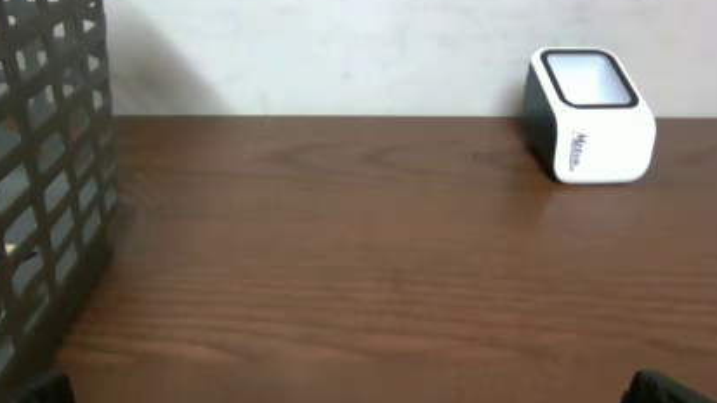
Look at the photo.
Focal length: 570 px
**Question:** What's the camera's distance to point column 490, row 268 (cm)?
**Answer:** 39.1

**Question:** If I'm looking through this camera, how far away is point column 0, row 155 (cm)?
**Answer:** 22.5

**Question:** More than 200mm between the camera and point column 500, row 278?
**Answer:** yep

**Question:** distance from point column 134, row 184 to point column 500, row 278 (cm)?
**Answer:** 30.9

